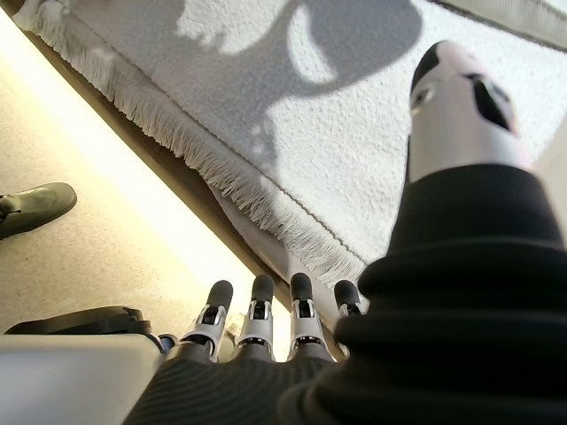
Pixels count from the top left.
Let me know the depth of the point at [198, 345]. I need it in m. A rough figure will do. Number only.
0.10
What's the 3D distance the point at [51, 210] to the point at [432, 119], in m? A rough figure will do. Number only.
0.56
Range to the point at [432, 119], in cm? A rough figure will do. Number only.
6
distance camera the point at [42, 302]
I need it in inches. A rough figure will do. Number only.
17
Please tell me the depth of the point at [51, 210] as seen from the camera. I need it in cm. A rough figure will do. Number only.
45
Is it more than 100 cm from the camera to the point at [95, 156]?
no
